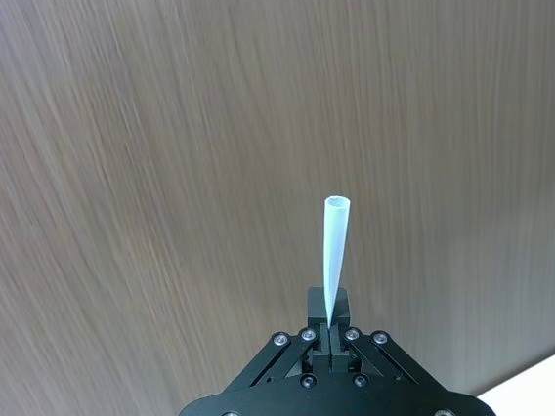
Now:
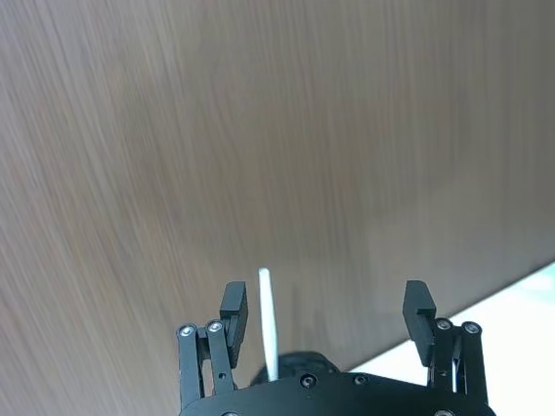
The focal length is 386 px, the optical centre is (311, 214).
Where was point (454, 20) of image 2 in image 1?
out of view
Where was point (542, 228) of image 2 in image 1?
out of view
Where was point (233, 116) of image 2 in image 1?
[263, 81]
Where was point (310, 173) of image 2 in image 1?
[373, 168]
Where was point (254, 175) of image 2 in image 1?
[293, 171]
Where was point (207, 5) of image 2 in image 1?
out of view
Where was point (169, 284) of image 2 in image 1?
[168, 329]
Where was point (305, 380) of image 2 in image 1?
on the gripper
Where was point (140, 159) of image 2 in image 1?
[119, 148]
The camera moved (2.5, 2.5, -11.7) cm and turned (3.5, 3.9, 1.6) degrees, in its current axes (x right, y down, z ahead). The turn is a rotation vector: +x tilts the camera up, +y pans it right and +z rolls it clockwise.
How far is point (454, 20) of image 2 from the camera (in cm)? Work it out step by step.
Same point in image 1: out of view, so can't triangulate
Estimated depth ≈ 41.9 cm
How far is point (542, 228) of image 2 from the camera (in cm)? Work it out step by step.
Same point in image 1: out of view, so can't triangulate
Estimated depth ≈ 58.4 cm
